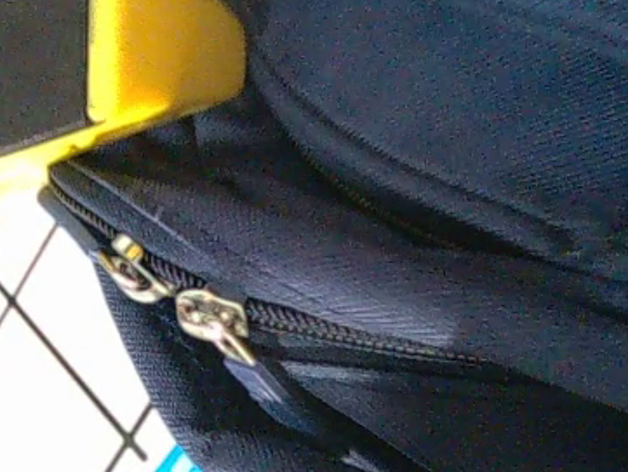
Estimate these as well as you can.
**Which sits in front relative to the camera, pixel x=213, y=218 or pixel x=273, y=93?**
When pixel x=213, y=218 and pixel x=273, y=93 are compared by distance to the camera, the closer is pixel x=213, y=218.

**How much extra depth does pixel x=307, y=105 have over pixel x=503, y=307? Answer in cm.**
Behind pixel x=503, y=307, at a greater camera distance, sits pixel x=307, y=105, by 3.6 centimeters.

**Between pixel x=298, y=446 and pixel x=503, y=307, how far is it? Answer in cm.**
The 3D distance between pixel x=503, y=307 and pixel x=298, y=446 comes to 5.3 centimeters.

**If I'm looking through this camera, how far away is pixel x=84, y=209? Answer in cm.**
Looking through the camera, pixel x=84, y=209 is about 12.8 centimeters away.

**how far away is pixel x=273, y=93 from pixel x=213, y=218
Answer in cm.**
The segment joining pixel x=213, y=218 and pixel x=273, y=93 has a length of 3.4 centimeters.

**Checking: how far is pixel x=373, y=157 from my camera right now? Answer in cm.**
Relative to the camera, pixel x=373, y=157 sits at a depth of 12.8 centimeters.

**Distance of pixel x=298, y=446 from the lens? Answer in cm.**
The z-distance from the camera to pixel x=298, y=446 is 13.1 centimeters.

